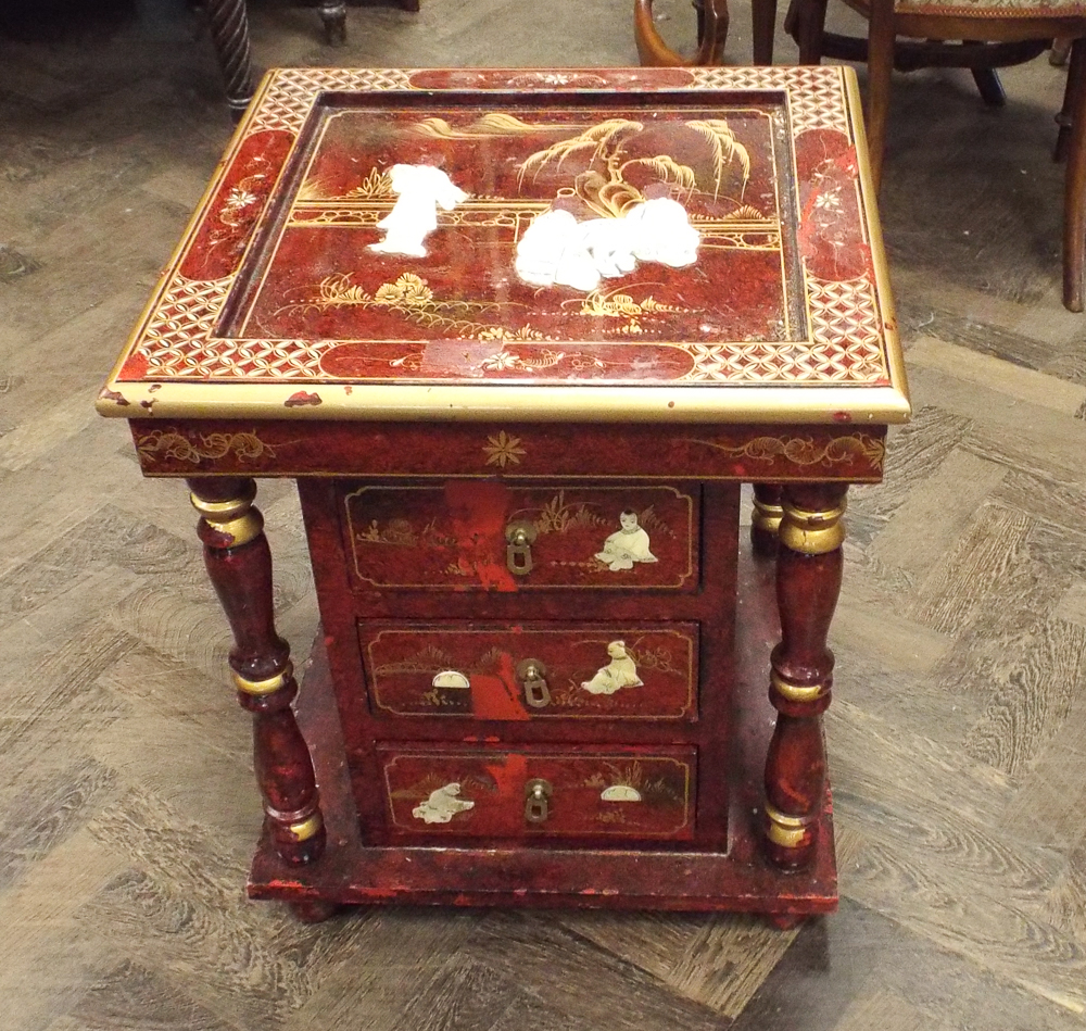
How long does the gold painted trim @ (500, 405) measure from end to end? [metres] I make the gold painted trim @ (500, 405) about 0.49 m.
